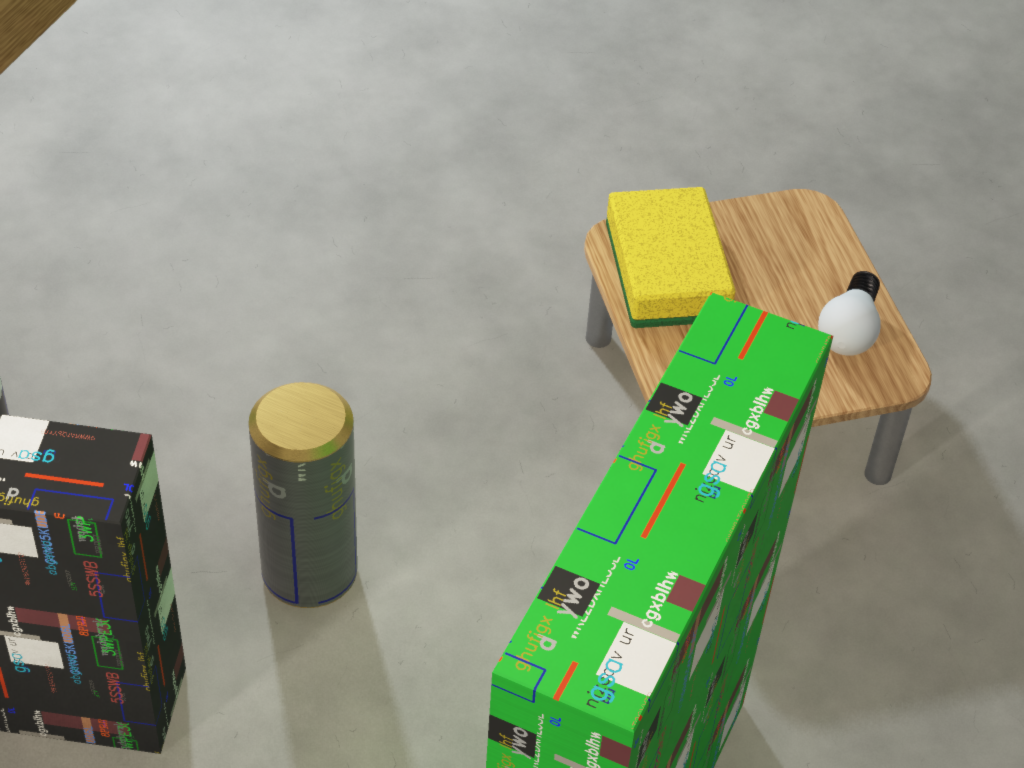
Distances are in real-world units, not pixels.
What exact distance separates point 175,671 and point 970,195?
639 mm

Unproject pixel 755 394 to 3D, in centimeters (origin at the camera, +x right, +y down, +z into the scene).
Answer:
(10.0, 0.4, 79.0)

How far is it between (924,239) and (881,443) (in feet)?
0.725

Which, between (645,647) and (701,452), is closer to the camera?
(645,647)

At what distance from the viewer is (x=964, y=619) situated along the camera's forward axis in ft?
3.519

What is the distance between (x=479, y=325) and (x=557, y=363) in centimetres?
5.7

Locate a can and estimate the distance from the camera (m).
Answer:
[305, 493], 0.979 m

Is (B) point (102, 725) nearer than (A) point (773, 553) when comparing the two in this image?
No

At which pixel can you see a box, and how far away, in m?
(668, 561), 0.731 m

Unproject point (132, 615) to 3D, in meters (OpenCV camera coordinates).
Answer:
(-0.177, 0.108, 0.901)

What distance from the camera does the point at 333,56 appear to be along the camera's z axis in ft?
4.521

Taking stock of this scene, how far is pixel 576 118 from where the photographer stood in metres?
1.344

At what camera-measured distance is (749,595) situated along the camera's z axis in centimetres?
86.9

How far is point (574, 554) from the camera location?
73.1 centimetres

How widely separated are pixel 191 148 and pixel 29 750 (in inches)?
18.51

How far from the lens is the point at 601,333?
3.901 feet

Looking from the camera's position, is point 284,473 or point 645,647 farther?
point 284,473

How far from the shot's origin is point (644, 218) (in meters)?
1.115

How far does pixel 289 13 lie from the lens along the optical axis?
1409mm
